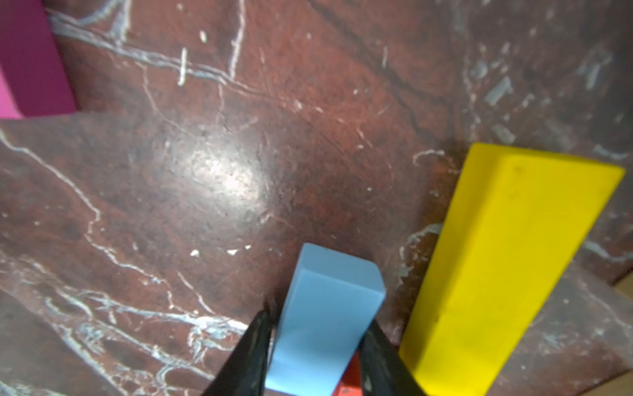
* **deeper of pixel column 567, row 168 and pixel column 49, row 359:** pixel column 49, row 359
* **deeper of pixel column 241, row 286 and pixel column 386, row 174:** pixel column 241, row 286
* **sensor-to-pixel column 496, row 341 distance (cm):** 7.5
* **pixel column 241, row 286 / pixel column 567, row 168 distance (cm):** 10.8
